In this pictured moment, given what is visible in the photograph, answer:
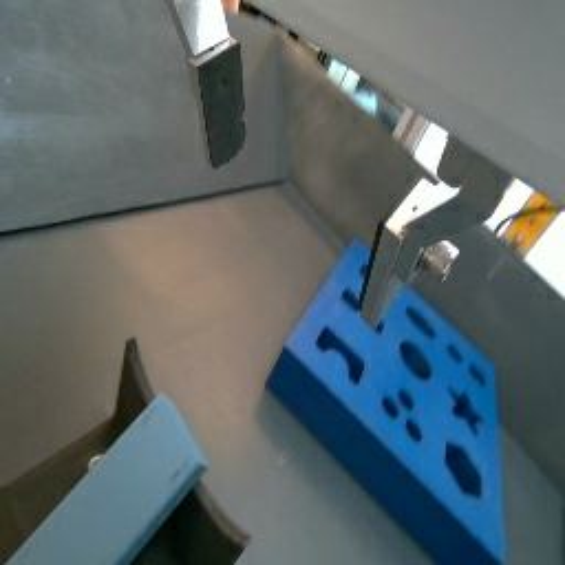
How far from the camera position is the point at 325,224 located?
0.601 metres

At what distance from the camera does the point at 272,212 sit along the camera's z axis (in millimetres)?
550

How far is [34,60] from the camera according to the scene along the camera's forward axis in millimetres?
335

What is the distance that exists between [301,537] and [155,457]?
15.0 centimetres

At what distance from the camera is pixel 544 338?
1.485 ft

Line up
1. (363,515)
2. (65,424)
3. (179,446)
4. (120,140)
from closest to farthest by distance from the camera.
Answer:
1. (179,446)
2. (65,424)
3. (363,515)
4. (120,140)

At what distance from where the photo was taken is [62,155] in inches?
13.88

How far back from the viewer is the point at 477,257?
488 mm

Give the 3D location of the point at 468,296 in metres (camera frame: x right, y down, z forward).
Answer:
(0.279, 0.016, 0.495)

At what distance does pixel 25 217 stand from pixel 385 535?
40.5 centimetres

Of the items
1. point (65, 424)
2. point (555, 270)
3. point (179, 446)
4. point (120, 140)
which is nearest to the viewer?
point (179, 446)

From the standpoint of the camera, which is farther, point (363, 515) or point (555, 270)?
point (555, 270)

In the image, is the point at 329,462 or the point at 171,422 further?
the point at 329,462

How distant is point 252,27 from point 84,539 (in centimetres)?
57.6

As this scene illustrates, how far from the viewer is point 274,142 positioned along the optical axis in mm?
605

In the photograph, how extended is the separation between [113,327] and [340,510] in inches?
9.45

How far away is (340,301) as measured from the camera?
399 millimetres

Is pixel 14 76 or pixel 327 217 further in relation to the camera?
pixel 327 217

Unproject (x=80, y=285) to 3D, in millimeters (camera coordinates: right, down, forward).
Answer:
(-185, 2, 324)

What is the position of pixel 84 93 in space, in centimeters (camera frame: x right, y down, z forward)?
(-20.7, -15.4, 37.0)

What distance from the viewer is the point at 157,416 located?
0.642ft

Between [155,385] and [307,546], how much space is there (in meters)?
0.162

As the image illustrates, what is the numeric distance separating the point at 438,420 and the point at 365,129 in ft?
1.170
